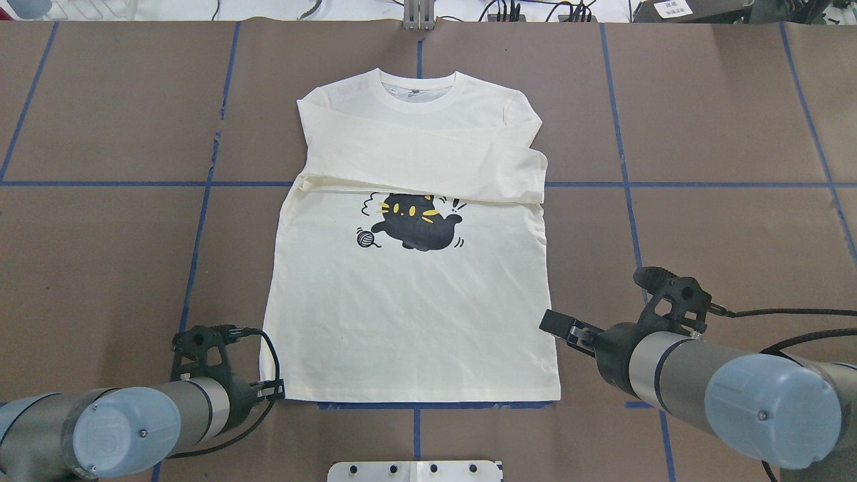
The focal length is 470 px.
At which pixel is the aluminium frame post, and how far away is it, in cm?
(418, 15), 99.1 cm
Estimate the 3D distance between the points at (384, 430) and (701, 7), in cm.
118.6
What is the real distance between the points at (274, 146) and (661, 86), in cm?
80.8
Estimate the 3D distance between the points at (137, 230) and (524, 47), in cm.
86.0
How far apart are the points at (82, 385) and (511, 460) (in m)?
0.700
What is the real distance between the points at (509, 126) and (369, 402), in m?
0.580
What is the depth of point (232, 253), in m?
0.845
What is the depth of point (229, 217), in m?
0.866
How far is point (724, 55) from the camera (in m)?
1.019
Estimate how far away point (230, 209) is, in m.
0.873
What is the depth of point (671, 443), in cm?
74.0
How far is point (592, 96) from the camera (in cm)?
97.8
